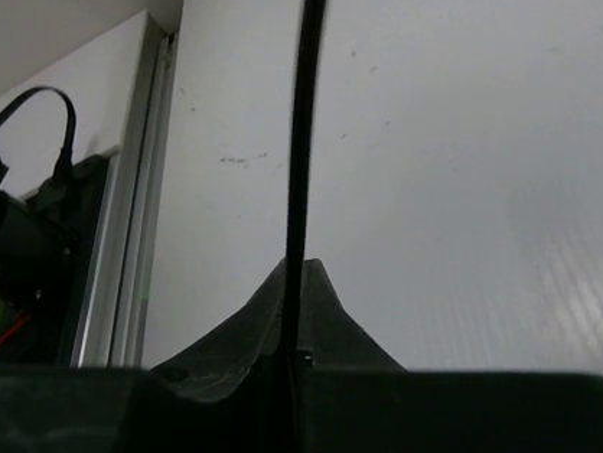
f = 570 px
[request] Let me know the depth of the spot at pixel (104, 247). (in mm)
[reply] Close to 395 mm.
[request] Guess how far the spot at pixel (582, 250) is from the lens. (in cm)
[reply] It's roughly 23.5 cm from the lens.
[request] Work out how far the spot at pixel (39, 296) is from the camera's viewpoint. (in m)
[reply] Around 0.394 m.
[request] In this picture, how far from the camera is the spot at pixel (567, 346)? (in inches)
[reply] Somewhere near 8.6 in.
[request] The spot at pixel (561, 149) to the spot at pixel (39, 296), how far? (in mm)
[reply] Somewhere around 341 mm.
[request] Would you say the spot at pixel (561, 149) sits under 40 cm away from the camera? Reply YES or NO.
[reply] YES
